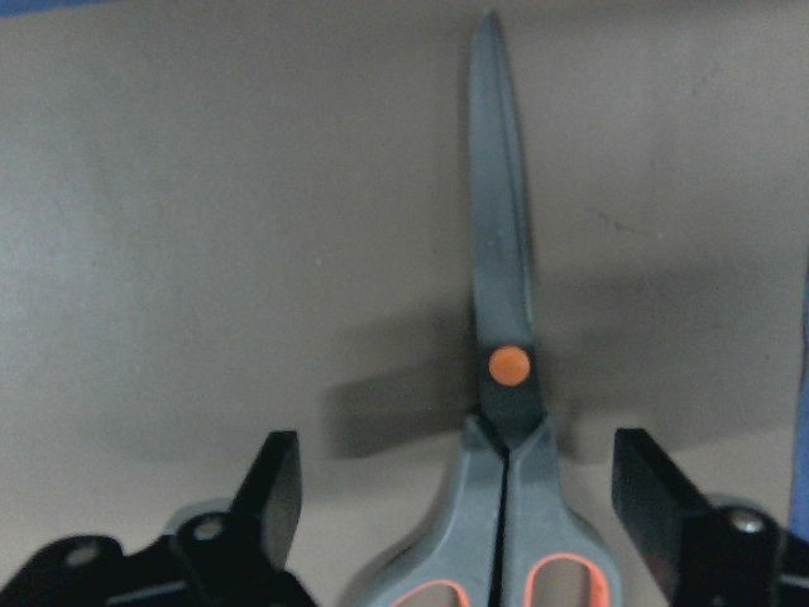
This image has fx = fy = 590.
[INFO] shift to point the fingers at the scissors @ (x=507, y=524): 14 millimeters to the right / 23 millimeters down.
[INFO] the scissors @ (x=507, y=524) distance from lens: 162 millimeters.
